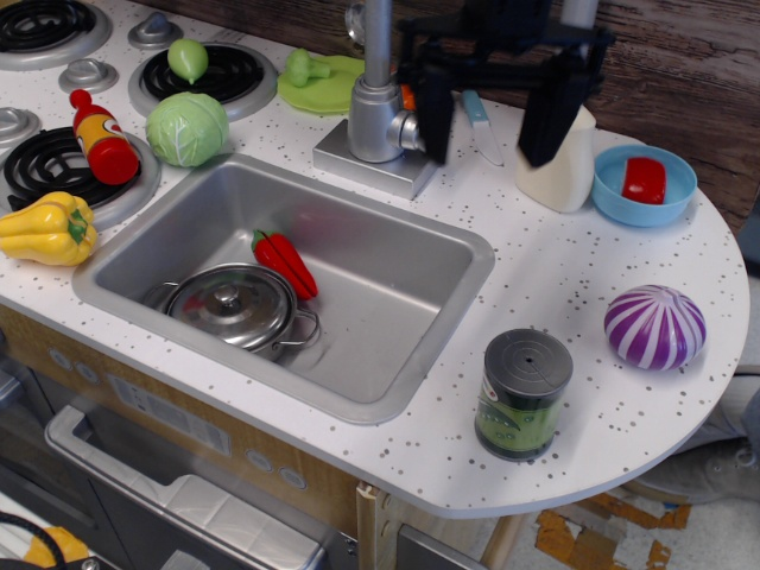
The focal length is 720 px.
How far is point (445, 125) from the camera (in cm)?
34.5
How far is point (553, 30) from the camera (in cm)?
33.9
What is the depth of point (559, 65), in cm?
34.9
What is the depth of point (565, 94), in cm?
34.3
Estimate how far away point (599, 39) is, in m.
0.34
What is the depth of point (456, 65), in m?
0.34
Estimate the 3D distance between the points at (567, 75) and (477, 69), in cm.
4.2
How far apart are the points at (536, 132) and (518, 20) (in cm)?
6.5
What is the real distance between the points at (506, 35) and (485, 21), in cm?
1.1
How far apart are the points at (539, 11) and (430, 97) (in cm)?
6.0
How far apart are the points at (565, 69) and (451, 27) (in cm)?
5.9
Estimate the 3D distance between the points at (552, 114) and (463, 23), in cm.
6.1
